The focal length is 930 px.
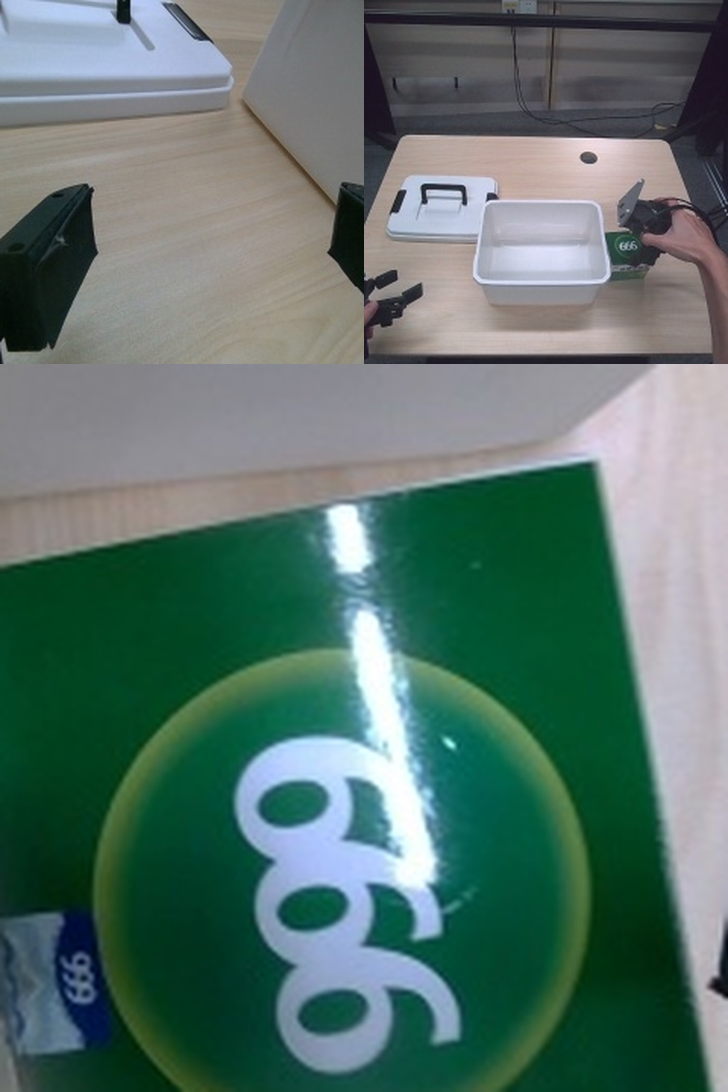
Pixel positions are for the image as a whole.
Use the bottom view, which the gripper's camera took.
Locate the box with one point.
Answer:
(342, 923)

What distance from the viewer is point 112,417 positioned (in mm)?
129

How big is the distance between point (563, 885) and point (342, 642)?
0.036 metres

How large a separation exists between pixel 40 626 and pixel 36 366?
33mm

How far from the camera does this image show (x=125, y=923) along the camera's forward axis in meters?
0.096

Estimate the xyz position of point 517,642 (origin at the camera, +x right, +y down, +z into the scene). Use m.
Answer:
(0.016, -0.009, 0.103)

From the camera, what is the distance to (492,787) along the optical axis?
10.2 centimetres

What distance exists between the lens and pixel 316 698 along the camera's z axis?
0.099 metres

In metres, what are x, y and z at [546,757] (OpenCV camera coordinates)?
(0.019, 0.003, 0.103)

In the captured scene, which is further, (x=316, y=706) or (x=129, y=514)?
(x=129, y=514)

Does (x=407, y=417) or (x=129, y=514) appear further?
(x=129, y=514)

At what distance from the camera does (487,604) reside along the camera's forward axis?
10.3cm

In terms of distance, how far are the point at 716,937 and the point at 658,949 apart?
3.49 inches

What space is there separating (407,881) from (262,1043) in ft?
0.077

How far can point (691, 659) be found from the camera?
7.27 inches

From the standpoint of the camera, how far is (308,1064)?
98 millimetres

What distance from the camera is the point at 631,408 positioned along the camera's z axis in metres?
0.185

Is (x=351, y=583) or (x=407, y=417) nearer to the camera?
(x=351, y=583)
